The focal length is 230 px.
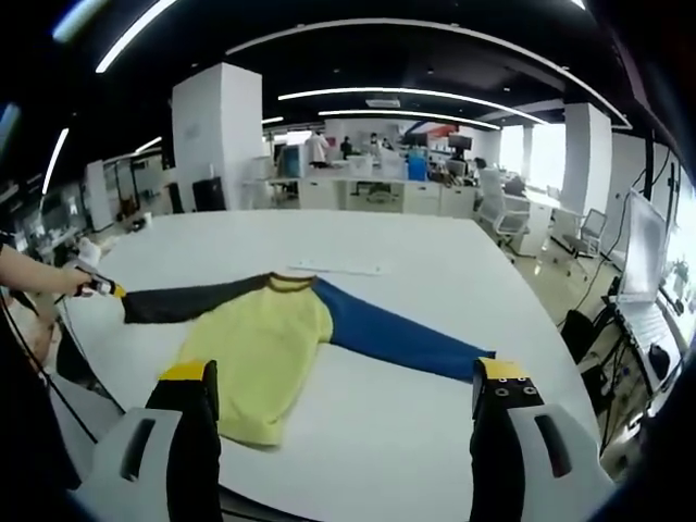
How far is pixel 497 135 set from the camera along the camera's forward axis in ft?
18.723

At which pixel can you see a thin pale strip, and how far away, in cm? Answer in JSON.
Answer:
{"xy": [332, 269], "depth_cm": 65.8}

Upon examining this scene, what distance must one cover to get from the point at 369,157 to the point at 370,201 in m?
2.214

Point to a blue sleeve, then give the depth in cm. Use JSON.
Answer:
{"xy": [397, 339], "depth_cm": 40.9}

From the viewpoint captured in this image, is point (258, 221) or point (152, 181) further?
point (152, 181)

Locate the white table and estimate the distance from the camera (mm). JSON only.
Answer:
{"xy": [413, 434], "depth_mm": 243}

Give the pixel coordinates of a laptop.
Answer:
[642, 294]

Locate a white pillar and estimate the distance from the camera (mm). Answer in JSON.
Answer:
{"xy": [218, 137], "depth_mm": 2282}

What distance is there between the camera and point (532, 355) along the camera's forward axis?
321 mm

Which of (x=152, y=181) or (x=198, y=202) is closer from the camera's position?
(x=198, y=202)

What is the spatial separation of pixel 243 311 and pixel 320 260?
298 millimetres

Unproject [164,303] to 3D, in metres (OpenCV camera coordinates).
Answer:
(-0.491, 0.115, 0.486)

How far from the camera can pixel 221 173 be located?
250.9 cm

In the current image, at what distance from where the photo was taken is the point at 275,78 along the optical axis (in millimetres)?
3316

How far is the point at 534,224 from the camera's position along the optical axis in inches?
80.75

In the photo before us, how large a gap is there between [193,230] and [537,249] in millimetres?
3526

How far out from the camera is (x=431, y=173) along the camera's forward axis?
230.4 cm

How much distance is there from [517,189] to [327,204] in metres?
2.417

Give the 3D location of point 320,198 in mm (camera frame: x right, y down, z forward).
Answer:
(-261, -711, 2495)

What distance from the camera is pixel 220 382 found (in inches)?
12.07

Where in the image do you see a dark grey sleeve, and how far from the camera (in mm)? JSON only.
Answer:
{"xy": [190, 300], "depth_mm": 505}

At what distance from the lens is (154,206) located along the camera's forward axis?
16.510 feet

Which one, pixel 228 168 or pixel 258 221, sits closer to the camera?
pixel 258 221
